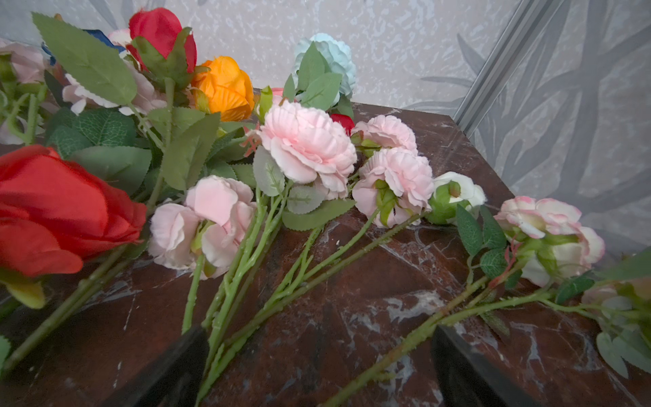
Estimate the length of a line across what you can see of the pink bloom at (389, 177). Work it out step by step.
Real size ≈ 6.5 cm
Edge pixels: (378, 150), (407, 218)
Apparent size = √((407 − 378)² + (218 − 150)²) = 74 px
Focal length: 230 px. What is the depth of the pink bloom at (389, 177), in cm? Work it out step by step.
Distance = focal length × real size / apparent size = 230 × 6.5 / 74 = 20.2 cm
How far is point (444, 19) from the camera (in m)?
0.353
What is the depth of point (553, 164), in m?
0.308
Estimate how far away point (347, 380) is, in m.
0.144
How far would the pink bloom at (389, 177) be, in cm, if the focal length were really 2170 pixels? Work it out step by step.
Distance = focal length × real size / apparent size = 2170 × 6.5 / 74 = 190.6 cm
